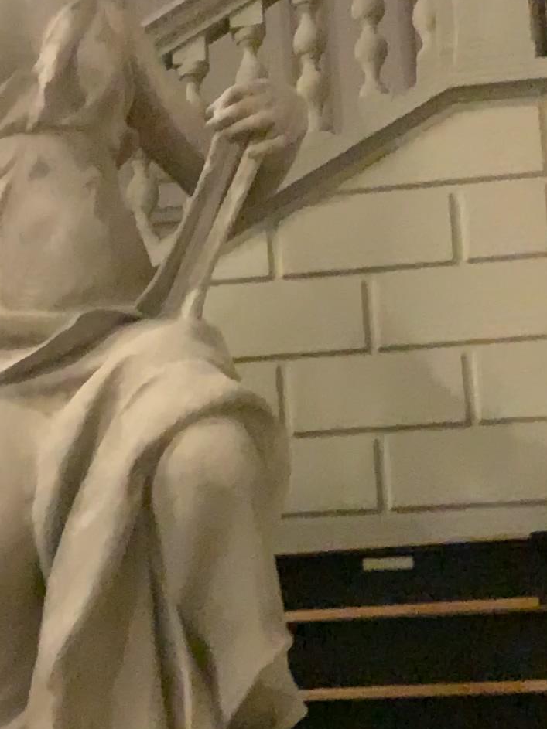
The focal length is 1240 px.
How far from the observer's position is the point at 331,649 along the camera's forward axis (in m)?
4.03

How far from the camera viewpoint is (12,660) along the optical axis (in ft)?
7.99

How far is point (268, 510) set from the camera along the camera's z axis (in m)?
3.00

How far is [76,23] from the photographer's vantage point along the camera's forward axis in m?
3.20

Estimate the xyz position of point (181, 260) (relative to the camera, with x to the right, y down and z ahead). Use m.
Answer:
(-0.22, -0.24, 2.93)

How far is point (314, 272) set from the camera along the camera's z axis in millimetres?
4627

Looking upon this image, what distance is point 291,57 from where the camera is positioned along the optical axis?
489 cm

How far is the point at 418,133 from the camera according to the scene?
470 cm

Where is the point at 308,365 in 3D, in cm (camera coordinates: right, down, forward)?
(13, 0, 461)

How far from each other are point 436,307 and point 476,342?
0.19 meters

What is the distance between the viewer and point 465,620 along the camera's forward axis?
398cm

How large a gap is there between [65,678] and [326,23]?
10.6 feet

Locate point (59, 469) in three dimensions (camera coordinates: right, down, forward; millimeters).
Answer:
(-437, 215, 2500)

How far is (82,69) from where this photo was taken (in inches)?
125
